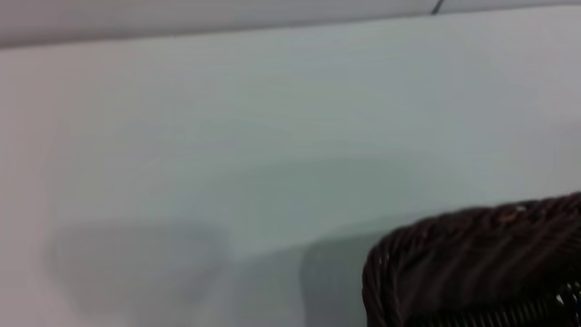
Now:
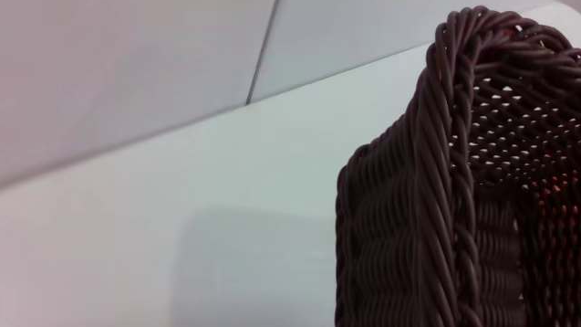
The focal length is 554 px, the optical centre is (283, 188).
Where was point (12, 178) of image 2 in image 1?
[190, 21]
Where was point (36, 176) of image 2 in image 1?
[212, 27]
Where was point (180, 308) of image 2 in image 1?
[308, 193]
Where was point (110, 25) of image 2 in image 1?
out of view
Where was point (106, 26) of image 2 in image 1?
out of view
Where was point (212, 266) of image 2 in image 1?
[352, 165]
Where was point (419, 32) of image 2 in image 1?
out of view
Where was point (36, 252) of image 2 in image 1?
[194, 97]
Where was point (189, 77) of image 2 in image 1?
out of view
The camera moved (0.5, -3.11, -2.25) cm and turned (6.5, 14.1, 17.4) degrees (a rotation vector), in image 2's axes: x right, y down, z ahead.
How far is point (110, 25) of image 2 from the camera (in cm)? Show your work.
Same point in image 1: out of view, so can't triangulate
Depth by eye ≈ 37.7 cm
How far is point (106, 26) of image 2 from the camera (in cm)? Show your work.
Same point in image 1: out of view, so can't triangulate
Depth by eye ≈ 37.5 cm
